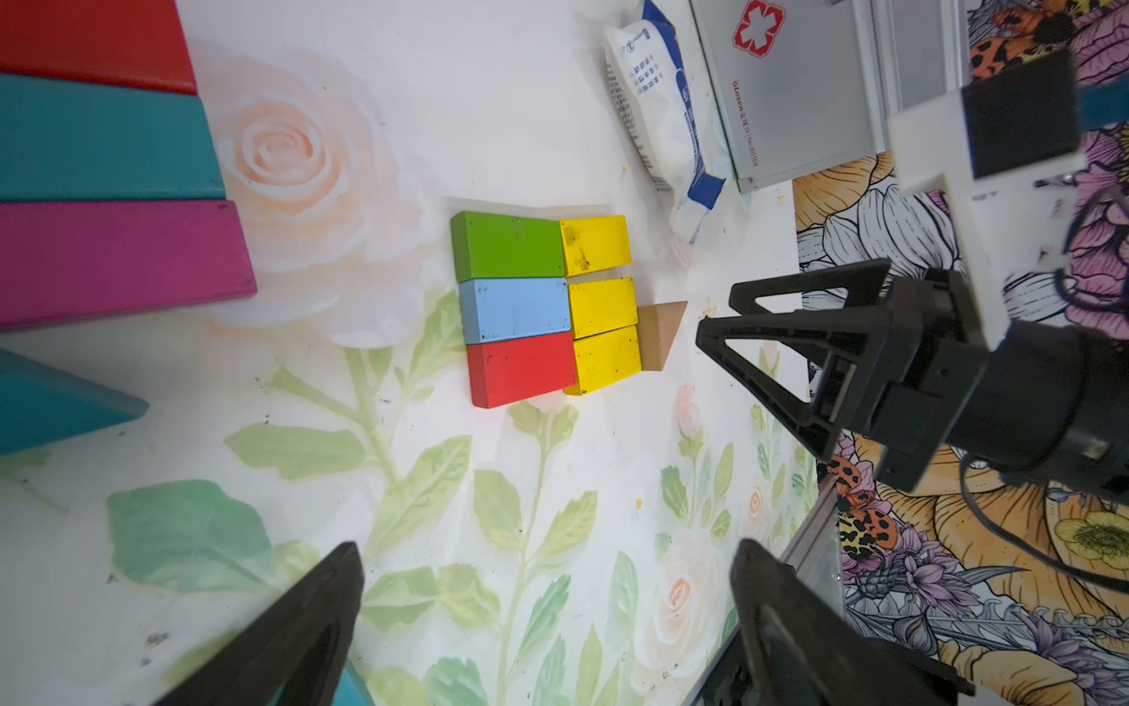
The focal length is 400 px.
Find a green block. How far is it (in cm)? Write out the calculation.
Position in the image: (503, 246)
Edges: (506, 216), (509, 277)
Apparent span = √((509 − 506)² + (277 − 216)²) = 61 px
Real span ≈ 2.9 cm
Depth = focal length × real span ÷ apparent span = 400 × 2.9 ÷ 61 = 19.0 cm
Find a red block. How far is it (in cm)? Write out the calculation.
Position in the image: (519, 369)
Edges: (518, 339), (526, 398)
Apparent span = √((526 − 518)² + (398 − 339)²) = 60 px
Real span ≈ 2.9 cm
Depth = focal length × real span ÷ apparent span = 400 × 2.9 ÷ 60 = 19.3 cm
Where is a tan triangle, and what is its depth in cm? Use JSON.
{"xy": [660, 317], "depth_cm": 26.0}
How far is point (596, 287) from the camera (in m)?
0.243
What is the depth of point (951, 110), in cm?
14.6
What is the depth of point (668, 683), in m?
0.306
